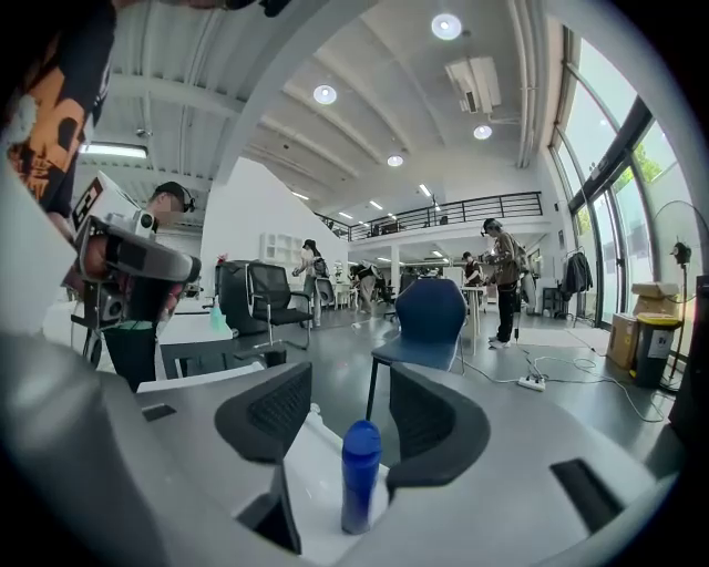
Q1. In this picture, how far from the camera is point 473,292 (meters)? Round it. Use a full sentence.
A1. Looking through the camera, point 473,292 is about 1.6 meters away.

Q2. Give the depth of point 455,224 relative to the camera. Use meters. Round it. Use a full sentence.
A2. Looking through the camera, point 455,224 is about 4.5 meters away.

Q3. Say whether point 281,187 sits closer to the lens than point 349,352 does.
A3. No.

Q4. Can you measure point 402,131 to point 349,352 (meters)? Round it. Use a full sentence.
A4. The distance separating point 402,131 and point 349,352 is roughly 6.1 meters.

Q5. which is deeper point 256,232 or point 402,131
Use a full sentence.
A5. Given point 256,232 and point 402,131, the farther one from the lens is point 402,131.

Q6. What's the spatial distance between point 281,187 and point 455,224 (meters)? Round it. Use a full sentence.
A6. The estimated distance from point 455,224 to point 281,187 is 5.1 meters.

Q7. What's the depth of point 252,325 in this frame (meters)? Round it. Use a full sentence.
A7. Along the camera's viewing axis, point 252,325 is 2.2 meters out.

